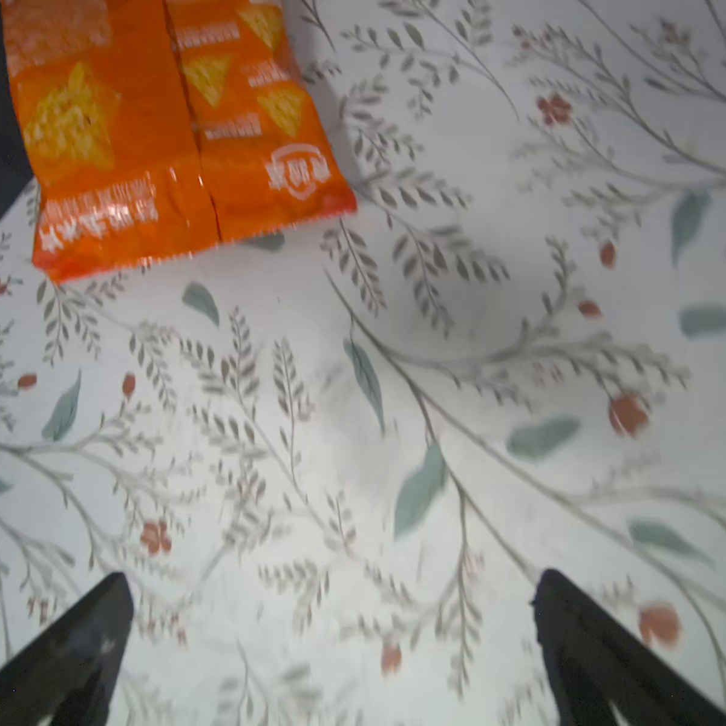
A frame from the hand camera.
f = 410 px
Depth-wise, along the approach, the small orange packet at 178,137 lies in front of the fingers by 4.5 inches.
The small orange packet at 178,137 is positioned to the gripper's left.
